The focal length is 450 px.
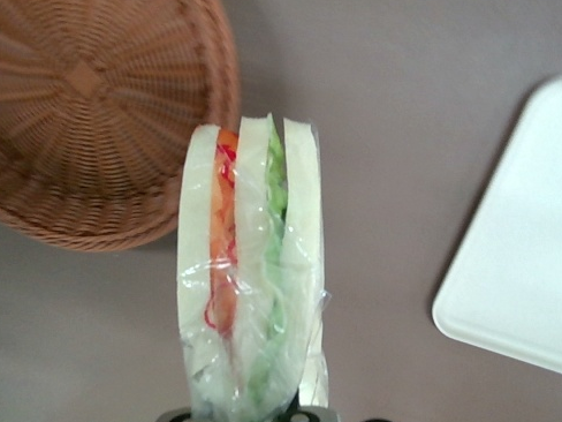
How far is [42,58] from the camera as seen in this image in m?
0.414

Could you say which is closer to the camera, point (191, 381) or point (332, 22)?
point (191, 381)

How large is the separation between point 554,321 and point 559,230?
0.100 m

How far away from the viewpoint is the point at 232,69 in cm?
34.9

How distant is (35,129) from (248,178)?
36.9cm

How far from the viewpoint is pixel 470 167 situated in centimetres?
39.6

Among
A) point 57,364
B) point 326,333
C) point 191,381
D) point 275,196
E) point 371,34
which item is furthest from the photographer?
point 57,364

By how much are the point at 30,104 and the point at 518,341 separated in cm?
52.8

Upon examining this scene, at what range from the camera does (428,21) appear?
0.368m

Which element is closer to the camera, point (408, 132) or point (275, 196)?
point (275, 196)

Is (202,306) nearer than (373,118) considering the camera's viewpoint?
Yes

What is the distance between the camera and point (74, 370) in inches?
21.38

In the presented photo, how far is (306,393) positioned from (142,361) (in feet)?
1.422

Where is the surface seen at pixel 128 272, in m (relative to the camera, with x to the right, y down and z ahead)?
(-0.161, 0.066, 0.489)

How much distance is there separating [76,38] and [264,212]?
344mm

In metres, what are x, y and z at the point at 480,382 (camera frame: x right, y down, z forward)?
(0.219, 0.187, 0.462)

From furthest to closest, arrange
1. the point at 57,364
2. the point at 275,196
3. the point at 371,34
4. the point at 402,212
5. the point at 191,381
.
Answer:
the point at 57,364, the point at 402,212, the point at 371,34, the point at 275,196, the point at 191,381

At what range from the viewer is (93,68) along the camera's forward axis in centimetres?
40.8

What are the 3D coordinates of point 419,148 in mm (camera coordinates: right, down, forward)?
(127, -57, 400)

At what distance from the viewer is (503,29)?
36.0 cm

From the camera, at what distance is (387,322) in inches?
18.04

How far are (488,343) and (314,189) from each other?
0.386 meters

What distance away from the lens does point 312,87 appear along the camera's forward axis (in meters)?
0.399
